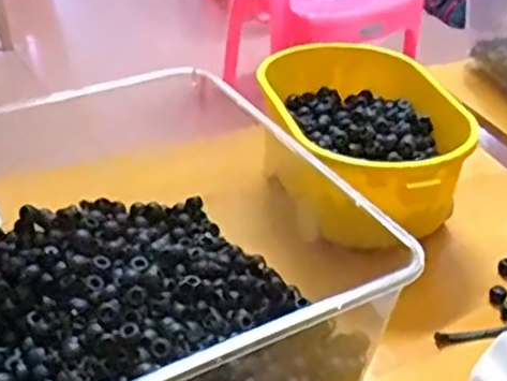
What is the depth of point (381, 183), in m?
0.638
